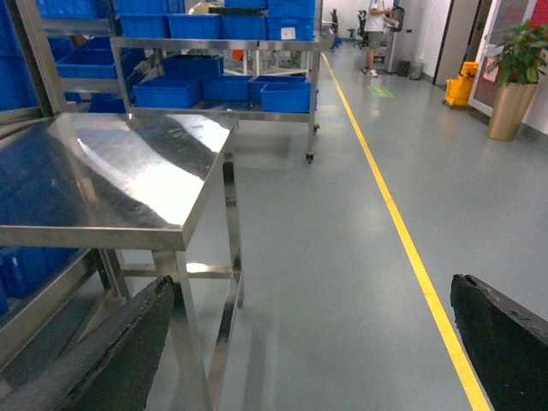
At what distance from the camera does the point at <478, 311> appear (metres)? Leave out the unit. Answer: 0.089
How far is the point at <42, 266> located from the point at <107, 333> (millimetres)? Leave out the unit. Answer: 1320
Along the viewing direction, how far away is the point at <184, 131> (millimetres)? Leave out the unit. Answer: 909
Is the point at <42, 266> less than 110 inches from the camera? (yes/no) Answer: yes
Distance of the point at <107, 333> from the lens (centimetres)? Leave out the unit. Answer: 7.4
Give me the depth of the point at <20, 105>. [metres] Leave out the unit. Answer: 0.995
